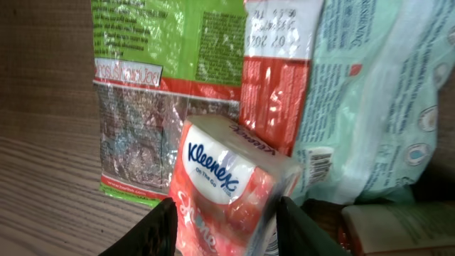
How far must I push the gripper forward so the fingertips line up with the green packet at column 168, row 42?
66 mm
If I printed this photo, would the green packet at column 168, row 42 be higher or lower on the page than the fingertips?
Higher
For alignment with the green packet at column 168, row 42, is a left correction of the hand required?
Yes
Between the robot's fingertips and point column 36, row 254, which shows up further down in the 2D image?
Point column 36, row 254
